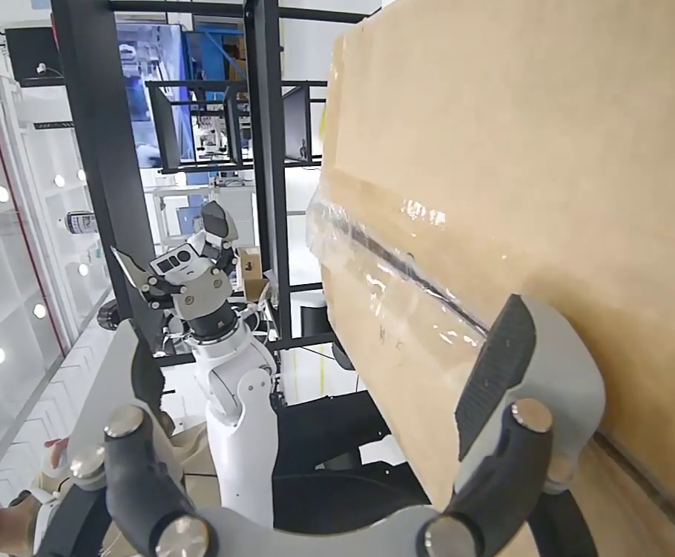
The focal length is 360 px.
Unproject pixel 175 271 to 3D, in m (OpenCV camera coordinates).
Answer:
(-0.195, -0.005, 0.424)

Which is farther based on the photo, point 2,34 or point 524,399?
point 2,34

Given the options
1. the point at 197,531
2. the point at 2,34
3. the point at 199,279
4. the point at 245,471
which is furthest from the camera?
the point at 2,34

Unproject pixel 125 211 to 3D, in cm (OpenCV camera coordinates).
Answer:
(-44.5, -13.5, 73.6)

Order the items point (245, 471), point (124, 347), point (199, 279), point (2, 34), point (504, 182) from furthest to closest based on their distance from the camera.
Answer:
1. point (2, 34)
2. point (245, 471)
3. point (199, 279)
4. point (504, 182)
5. point (124, 347)

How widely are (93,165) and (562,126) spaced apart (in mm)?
725

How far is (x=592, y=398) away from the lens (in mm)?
71

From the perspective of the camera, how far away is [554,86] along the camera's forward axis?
0.10 metres

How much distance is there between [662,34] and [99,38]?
89.1 centimetres

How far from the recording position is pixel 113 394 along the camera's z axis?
84mm

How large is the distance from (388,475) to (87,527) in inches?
38.09

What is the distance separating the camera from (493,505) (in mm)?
60

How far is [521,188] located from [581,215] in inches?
0.92

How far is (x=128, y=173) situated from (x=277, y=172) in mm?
353

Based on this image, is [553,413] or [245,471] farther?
[245,471]

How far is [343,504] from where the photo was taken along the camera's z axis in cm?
85.1

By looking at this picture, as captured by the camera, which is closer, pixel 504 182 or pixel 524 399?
pixel 524 399

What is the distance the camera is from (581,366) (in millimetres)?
74

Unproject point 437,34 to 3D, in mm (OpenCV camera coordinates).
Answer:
(41, -101, 146)

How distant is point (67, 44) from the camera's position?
1.770 ft

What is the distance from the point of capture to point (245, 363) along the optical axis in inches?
19.09

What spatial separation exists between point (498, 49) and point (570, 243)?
70 mm

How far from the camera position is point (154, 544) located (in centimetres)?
5.6
